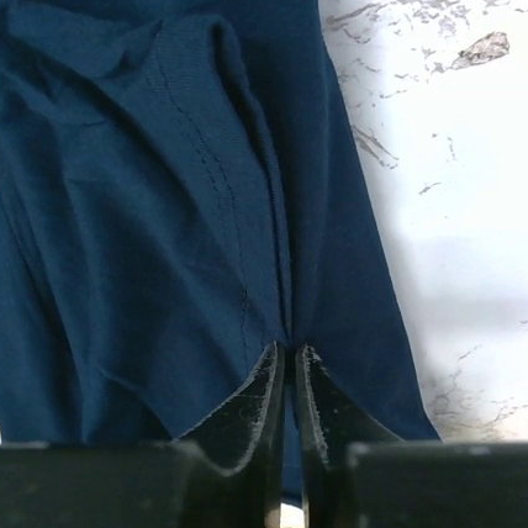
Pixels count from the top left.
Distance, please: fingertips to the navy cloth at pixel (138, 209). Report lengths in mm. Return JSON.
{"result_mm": 67}
